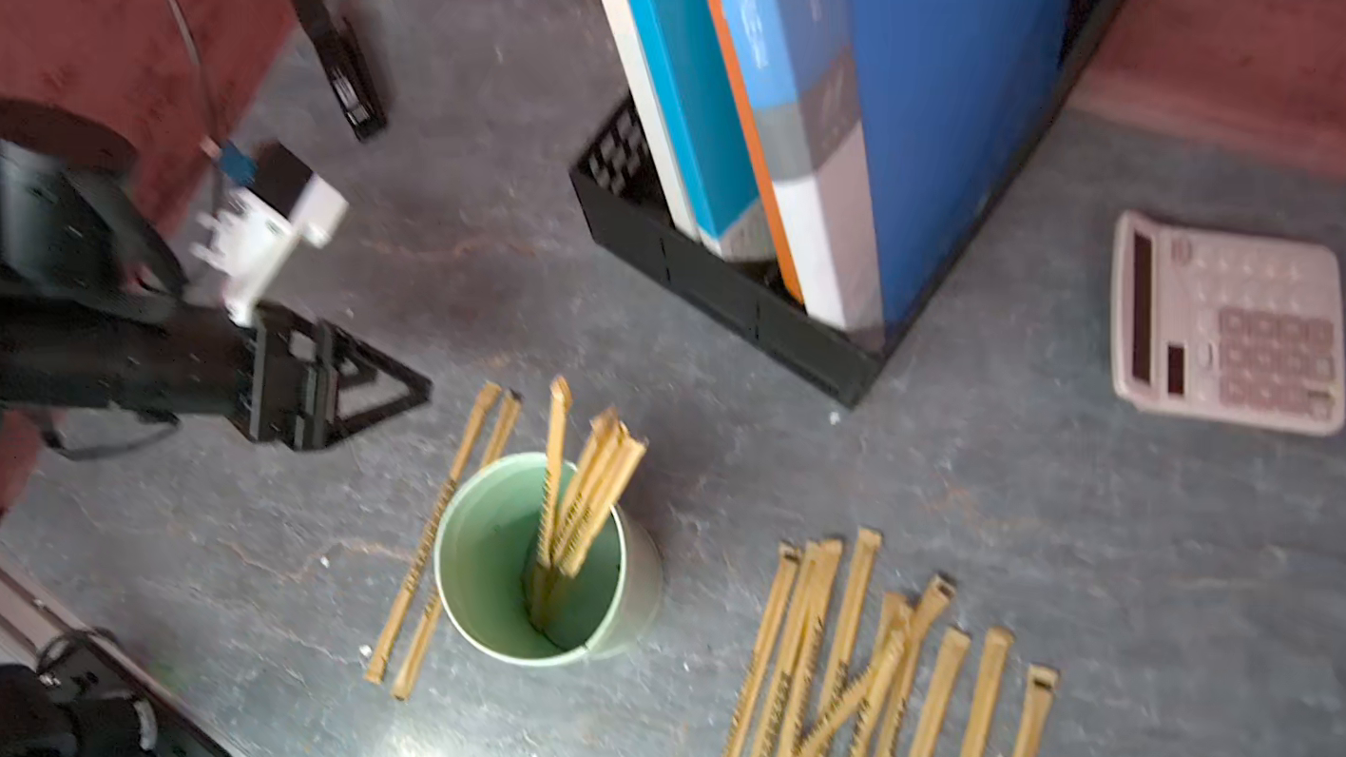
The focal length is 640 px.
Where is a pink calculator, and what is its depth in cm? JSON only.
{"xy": [1225, 302], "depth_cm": 41.7}
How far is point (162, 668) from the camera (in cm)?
54.6
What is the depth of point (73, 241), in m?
0.27
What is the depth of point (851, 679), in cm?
43.6
